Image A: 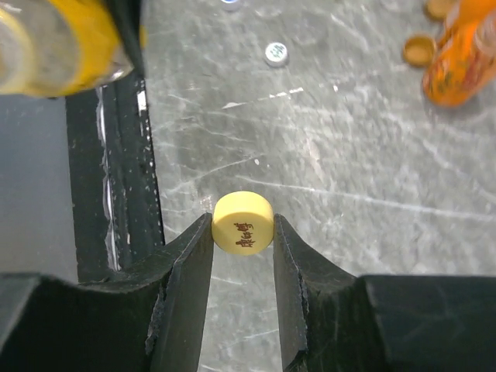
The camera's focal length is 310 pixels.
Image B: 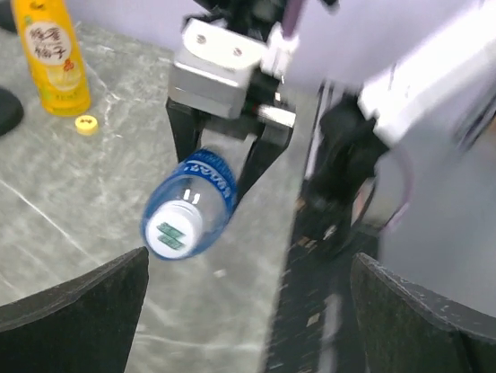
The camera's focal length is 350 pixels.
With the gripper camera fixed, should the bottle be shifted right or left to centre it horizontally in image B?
right
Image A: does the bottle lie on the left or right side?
right
